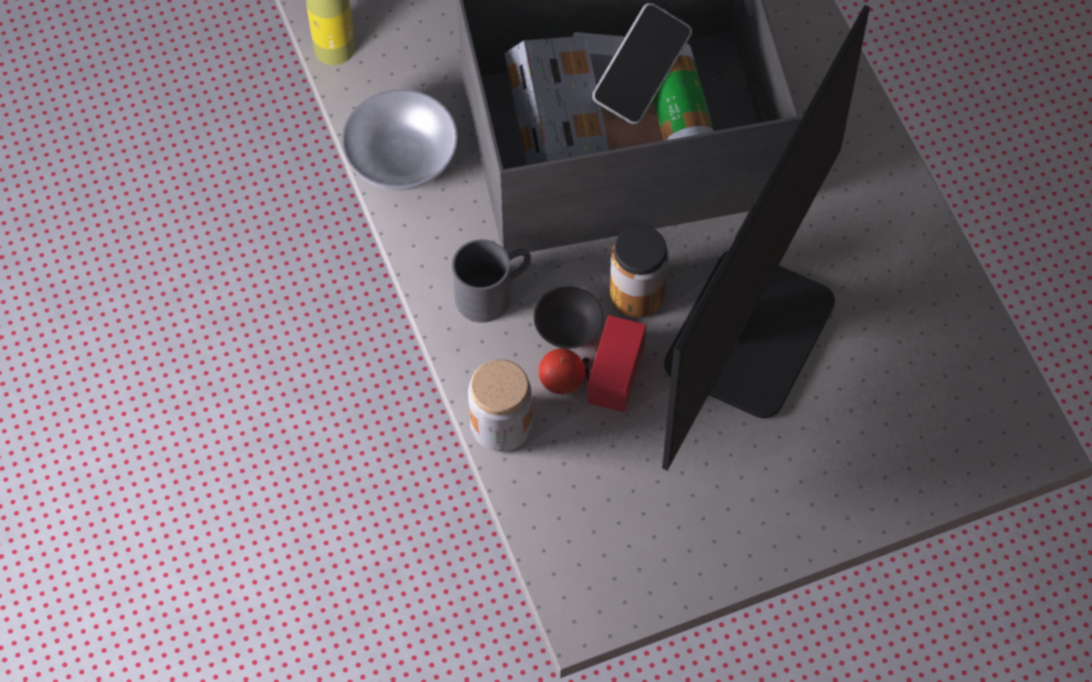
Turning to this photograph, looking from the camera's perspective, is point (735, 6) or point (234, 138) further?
point (234, 138)

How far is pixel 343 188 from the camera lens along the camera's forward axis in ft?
13.557

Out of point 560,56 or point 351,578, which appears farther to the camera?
point 351,578

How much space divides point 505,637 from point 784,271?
887 mm

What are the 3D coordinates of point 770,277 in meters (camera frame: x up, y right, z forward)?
(0.084, 0.296, 3.082)

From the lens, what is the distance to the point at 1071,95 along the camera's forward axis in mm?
4219

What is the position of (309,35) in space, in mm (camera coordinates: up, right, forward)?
(442, -342, 3381)

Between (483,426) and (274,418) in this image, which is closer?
(483,426)

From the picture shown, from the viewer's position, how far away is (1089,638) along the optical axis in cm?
374.1

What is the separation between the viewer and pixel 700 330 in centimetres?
274.0

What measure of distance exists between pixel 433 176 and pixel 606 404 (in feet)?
1.332

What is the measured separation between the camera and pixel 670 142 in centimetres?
303.8

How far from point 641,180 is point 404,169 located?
365 mm

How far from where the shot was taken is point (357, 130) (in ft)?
10.740

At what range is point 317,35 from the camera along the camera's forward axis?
10.829 ft

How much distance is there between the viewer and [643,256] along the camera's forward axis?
3.060 metres

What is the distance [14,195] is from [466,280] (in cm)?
126.4
